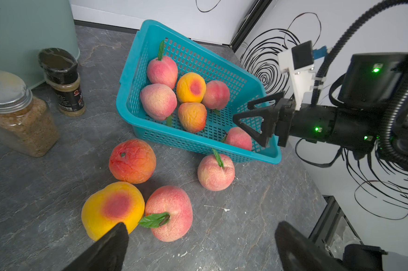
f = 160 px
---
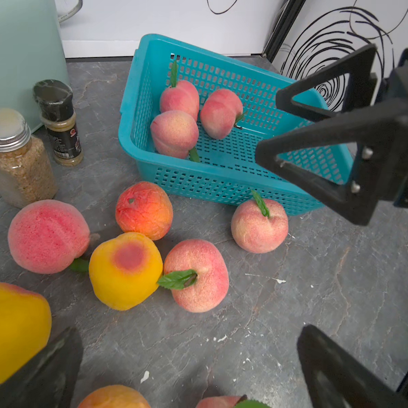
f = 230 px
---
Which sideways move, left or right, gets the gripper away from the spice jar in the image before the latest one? Right
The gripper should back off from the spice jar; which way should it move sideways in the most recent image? Right
